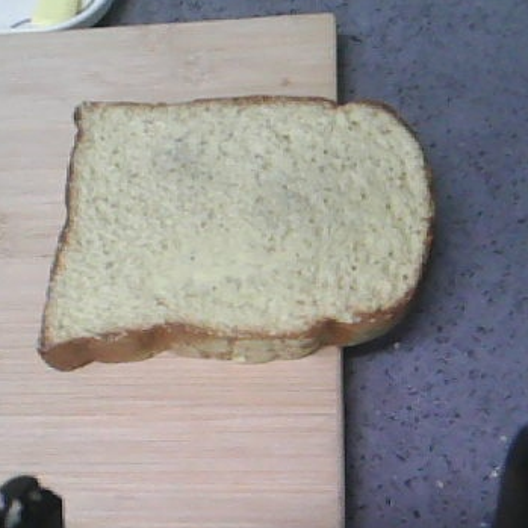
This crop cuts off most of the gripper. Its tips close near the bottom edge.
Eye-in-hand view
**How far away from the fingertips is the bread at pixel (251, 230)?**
Looks like 0.174 m.

